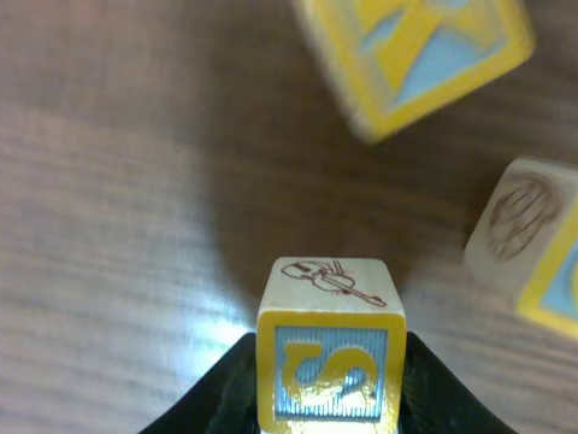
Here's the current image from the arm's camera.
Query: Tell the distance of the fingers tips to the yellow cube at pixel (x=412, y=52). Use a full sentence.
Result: The separation between the fingertips and the yellow cube at pixel (x=412, y=52) measures 0.070 m.
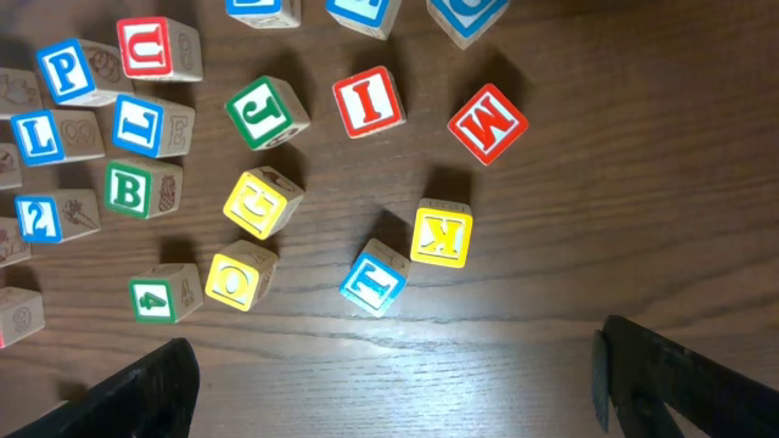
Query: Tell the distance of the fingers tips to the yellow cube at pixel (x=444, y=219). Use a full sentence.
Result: The separation between the fingertips and the yellow cube at pixel (x=444, y=219) measures 0.125 m.
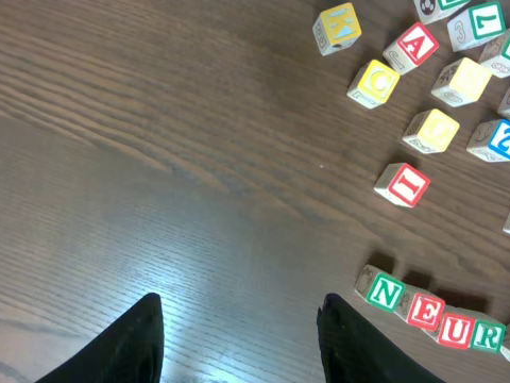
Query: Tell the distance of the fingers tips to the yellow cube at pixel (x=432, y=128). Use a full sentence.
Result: The separation between the fingertips and the yellow cube at pixel (x=432, y=128) measures 0.291 m.
